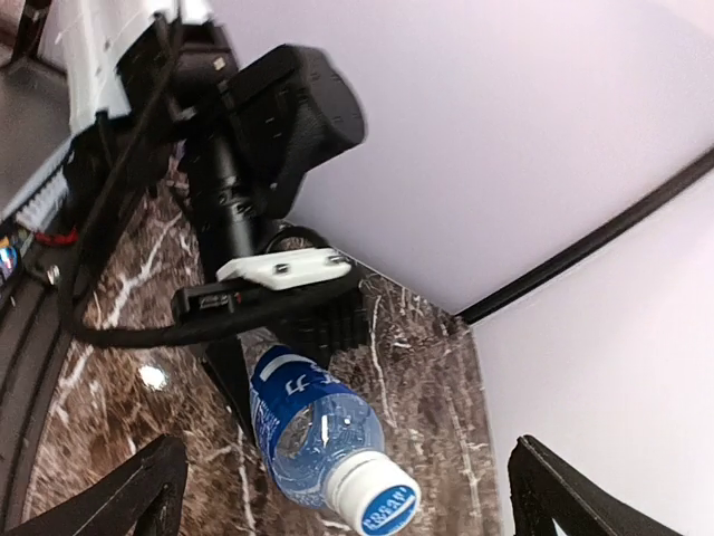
camera depth of the blue-labelled bottle seen at x=298, y=415 (millimeters) ... 158
camera-to-cap seen at x=374, y=499 distance (millimeters) ... 118
the spot at x=592, y=280 observed depth (millimeters) ... 662
the spot at x=396, y=113 distance to camera (millimeters) ... 499
the spot at x=363, y=428 camera distance (millimeters) ... 160
larger camera distance the spot at x=235, y=283 or the spot at x=56, y=383 ... spot at x=56, y=383
the spot at x=412, y=67 z distance from camera (millimeters) ... 446
